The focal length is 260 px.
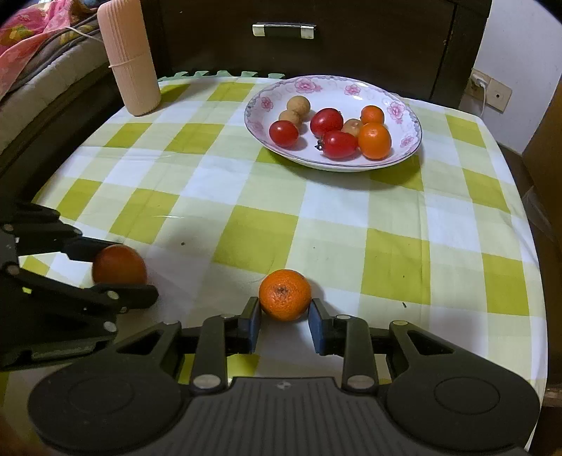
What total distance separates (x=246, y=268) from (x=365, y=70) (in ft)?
1.09

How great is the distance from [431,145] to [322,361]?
266mm

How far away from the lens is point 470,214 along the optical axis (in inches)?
8.15

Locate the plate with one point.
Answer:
(351, 164)

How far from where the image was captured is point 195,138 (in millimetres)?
273

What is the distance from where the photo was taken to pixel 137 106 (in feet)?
0.96

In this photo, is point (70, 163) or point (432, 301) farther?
point (70, 163)

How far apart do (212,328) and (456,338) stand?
0.560 ft

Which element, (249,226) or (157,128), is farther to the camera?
(157,128)

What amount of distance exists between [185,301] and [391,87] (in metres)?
0.39

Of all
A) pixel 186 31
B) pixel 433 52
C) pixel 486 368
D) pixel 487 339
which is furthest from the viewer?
pixel 186 31

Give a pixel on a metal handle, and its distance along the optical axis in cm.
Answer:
(282,29), 27.6 cm

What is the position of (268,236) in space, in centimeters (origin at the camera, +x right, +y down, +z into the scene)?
(-1.2, -0.5, 20.5)

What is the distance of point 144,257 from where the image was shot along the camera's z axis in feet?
0.64

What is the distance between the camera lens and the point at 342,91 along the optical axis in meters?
0.29

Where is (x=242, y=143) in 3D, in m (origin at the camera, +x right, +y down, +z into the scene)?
(-0.044, -0.108, 0.264)

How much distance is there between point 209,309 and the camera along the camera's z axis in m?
0.17

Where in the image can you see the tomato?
(119, 264)

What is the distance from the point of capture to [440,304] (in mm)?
168

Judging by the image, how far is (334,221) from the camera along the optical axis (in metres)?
0.21
